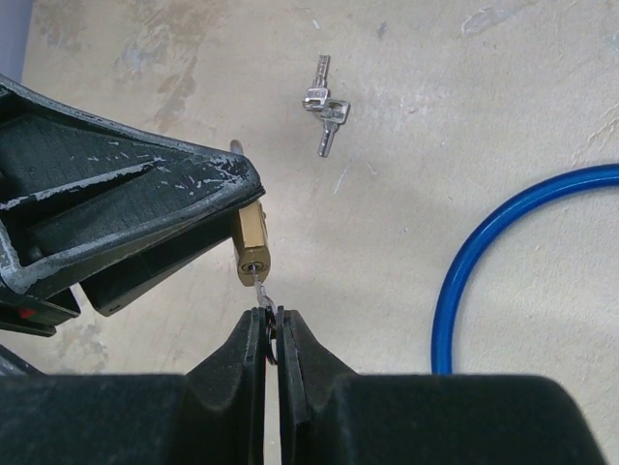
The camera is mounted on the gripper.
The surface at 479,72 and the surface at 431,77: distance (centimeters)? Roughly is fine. 3cm.
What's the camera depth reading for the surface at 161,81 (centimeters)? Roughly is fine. 39cm.
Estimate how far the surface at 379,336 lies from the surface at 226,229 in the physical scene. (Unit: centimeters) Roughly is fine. 15cm.
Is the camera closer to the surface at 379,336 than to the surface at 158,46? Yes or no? Yes.
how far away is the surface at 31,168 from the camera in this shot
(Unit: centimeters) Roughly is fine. 13cm.
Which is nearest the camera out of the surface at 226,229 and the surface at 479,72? The surface at 226,229.
